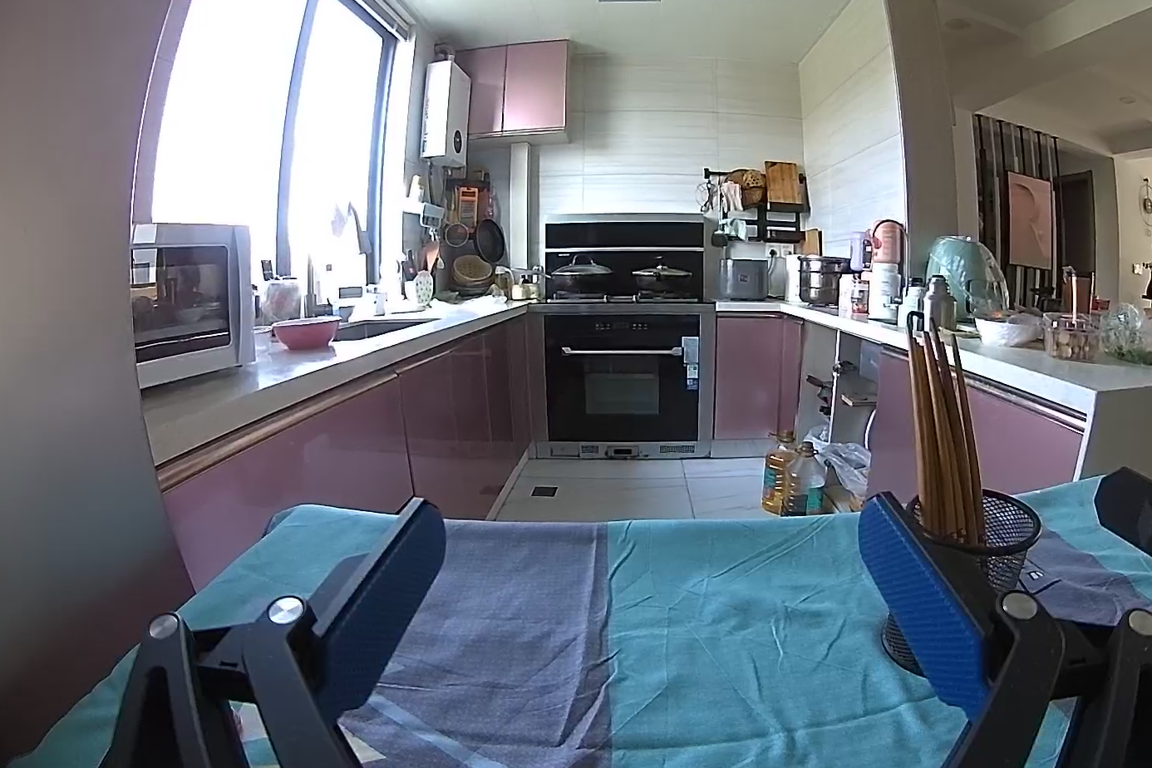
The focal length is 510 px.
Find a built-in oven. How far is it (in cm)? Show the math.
Position in the image: (626, 378)
Opposite edges: (623, 302), (623, 457)
Size in the image = 457 - 302 = 155 px
Physical size: about 77.2 cm
Depth = focal length * physical size / size in the image = 510 * 77.2 / 155 = 254.0 cm
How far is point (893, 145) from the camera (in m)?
1.747
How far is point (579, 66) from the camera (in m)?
2.729
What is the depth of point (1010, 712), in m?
0.041
